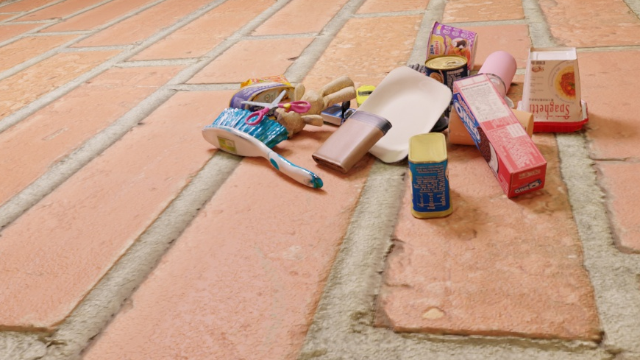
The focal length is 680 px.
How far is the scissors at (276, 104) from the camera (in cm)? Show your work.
Edge pixels: (245, 120), (309, 104)
True span across the line of sight ≈ 11.5 cm
Span in pixels = √((309 - 245)² + (120 - 104)²) = 66 px
Distance from the camera = focal length · true span / span in pixels = 680 · 11.5 / 66 = 118.5 cm
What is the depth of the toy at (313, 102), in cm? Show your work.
Edge pixels: (288, 136), (352, 81)
True span across the line of sight ≈ 15.4 cm
Span in pixels = √((352 - 288)² + (136 - 81)²) = 84 px
Distance from the camera = focal length · true span / span in pixels = 680 · 15.4 / 84 = 124.7 cm
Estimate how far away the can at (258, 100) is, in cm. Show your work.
Edge pixels: (246, 121), (294, 87)
True span across the line of sight ≈ 11.2 cm
Span in pixels = √((294 - 246)² + (121 - 87)²) = 59 px
Distance from the camera = focal length · true span / span in pixels = 680 · 11.2 / 59 = 129.1 cm
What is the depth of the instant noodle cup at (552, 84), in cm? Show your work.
Edge pixels: (552, 47), (552, 132)
True span across the line of sight ≈ 14.2 cm
Span in pixels = 132 - 47 = 85 px
Distance from the camera = focal length · true span / span in pixels = 680 · 14.2 / 85 = 113.6 cm
